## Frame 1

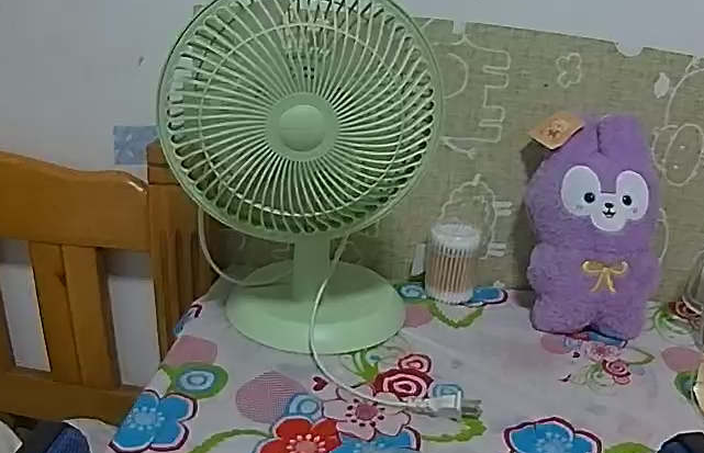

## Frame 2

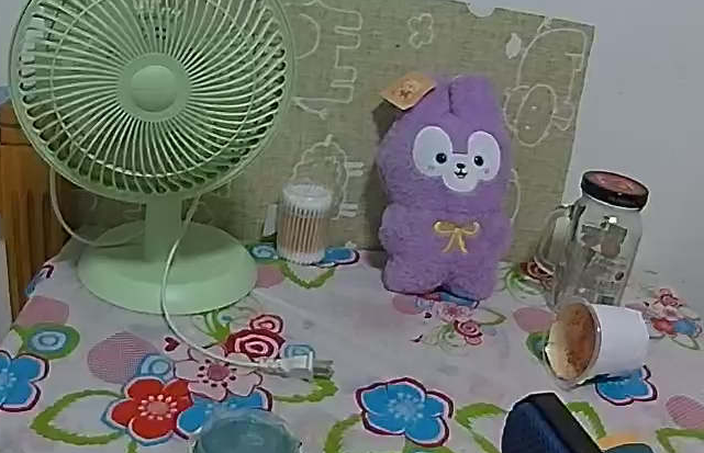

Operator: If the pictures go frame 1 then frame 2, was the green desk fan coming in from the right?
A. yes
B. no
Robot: A
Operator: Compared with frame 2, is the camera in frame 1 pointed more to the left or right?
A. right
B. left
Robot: B
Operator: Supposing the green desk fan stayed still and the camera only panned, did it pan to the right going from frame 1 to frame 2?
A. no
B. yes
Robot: B
